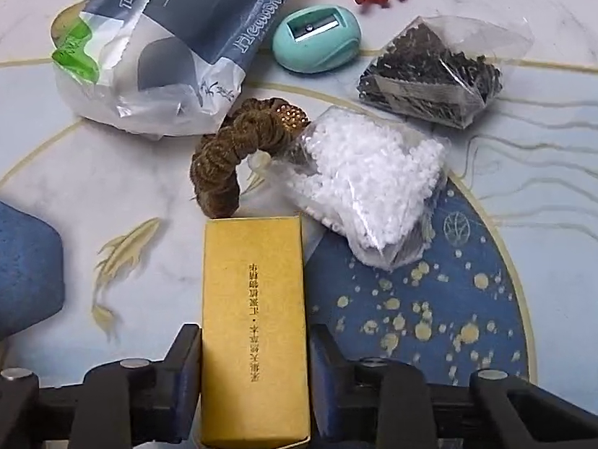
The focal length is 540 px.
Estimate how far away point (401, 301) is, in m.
0.187
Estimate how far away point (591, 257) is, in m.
0.180
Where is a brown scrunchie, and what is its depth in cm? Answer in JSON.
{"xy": [268, 126], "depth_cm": 17.2}
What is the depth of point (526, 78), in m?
0.222
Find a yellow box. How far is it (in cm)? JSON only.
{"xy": [256, 407], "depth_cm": 12.6}
